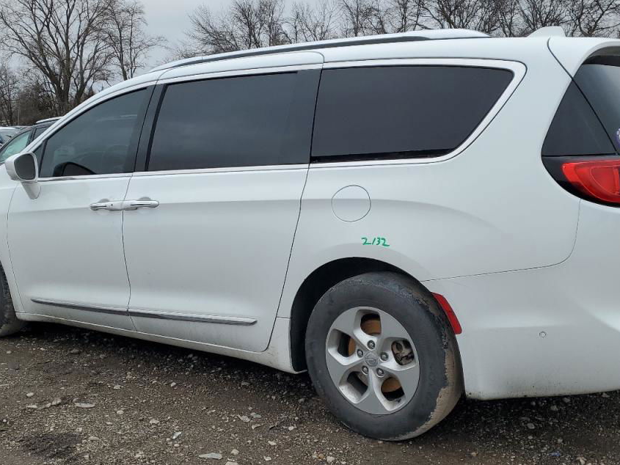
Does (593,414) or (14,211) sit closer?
(593,414)

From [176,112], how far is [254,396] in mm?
1630

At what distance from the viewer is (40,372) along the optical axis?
4.32 meters

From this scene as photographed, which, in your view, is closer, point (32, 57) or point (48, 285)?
point (48, 285)

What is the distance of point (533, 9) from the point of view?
2098 inches

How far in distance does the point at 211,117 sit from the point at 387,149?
1.13 m

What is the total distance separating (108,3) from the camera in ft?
182

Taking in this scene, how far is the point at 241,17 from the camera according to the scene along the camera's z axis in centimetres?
5367

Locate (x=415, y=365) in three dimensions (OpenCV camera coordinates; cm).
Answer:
(45, 57, 300)

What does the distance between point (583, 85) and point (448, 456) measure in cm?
167

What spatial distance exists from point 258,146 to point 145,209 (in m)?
0.78

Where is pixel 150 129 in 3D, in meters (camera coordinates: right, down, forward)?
(-0.90, -0.58, 4.02)

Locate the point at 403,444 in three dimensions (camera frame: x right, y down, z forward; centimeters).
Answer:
(42, 96, 318)

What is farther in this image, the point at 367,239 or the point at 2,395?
the point at 2,395

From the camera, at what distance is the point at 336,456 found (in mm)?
3125

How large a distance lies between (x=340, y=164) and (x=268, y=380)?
1.51 metres

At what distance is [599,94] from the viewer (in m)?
2.83

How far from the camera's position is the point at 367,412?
3.18m

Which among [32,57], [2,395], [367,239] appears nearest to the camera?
[367,239]

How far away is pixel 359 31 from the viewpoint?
51.0m

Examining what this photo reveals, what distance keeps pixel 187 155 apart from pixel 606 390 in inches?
92.1

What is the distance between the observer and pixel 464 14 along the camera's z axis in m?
53.4

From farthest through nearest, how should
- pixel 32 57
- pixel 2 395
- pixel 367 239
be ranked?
pixel 32 57, pixel 2 395, pixel 367 239
